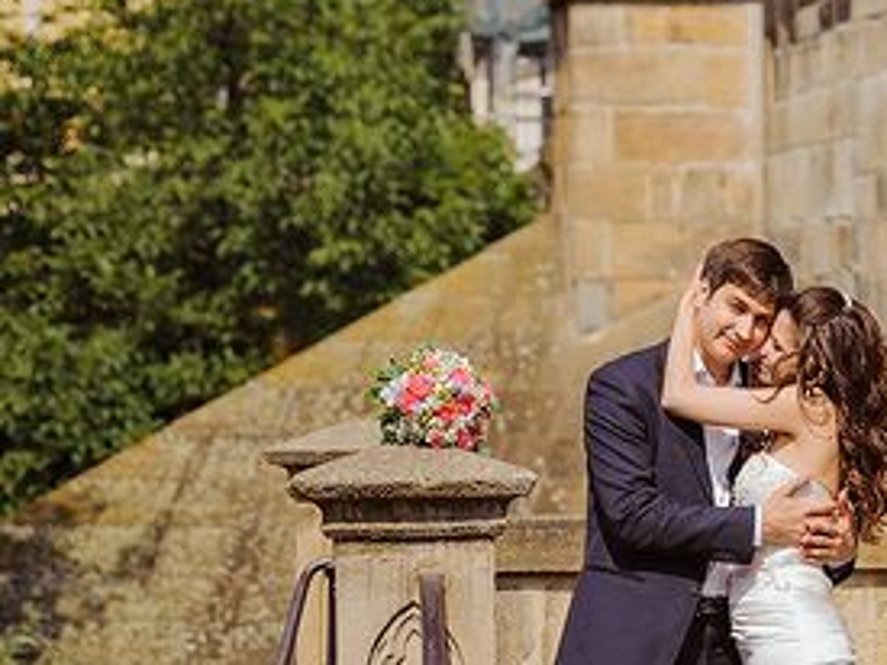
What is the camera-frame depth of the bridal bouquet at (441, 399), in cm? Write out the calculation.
Opposite edges: (372, 399), (495, 399)
True size across the view ≈ 21.7 cm
Size in the image = 495 - 372 = 123 px
Focal length ≈ 6880 px
Depth = focal length * true size / size in the image = 6880 * 21.7 / 123 = 1213.8 cm
